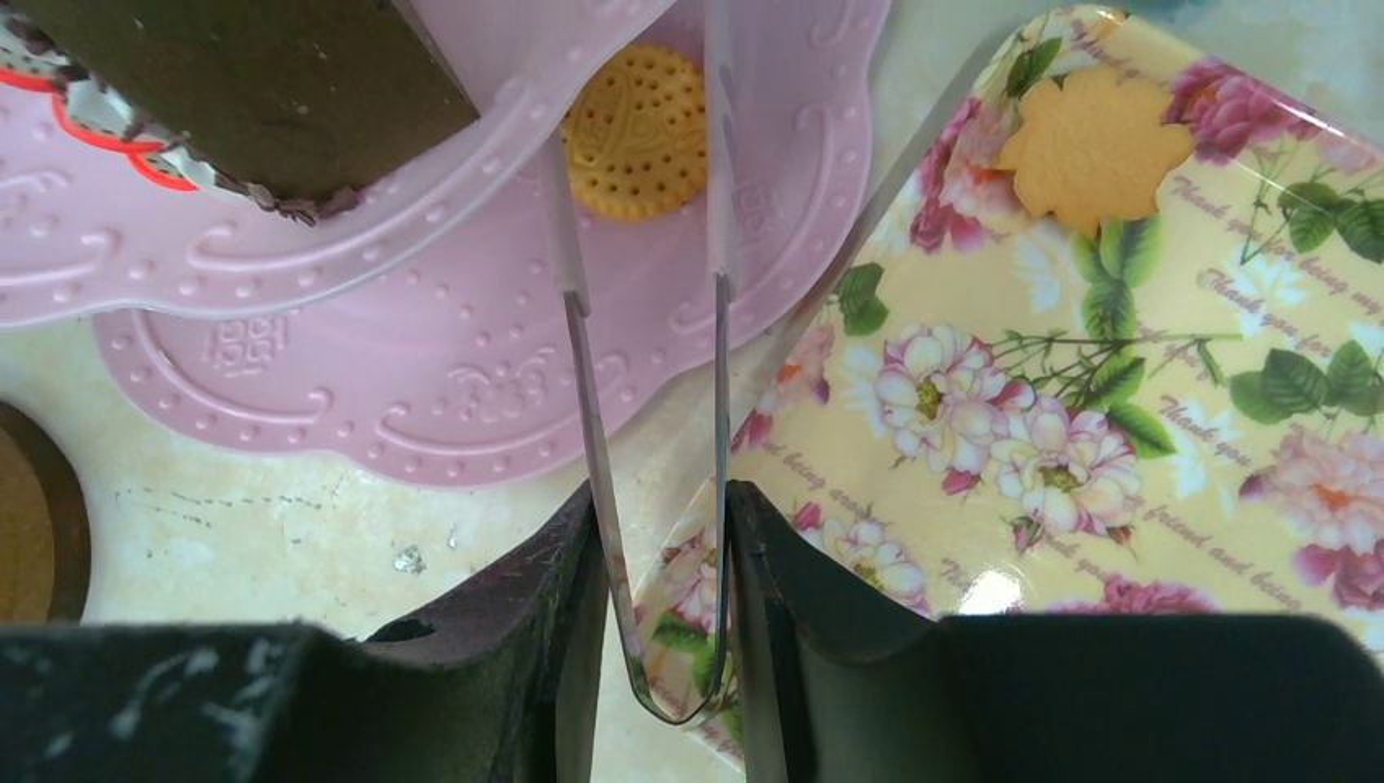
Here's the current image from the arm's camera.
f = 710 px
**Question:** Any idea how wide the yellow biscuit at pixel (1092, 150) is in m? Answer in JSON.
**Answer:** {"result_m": 0.037}

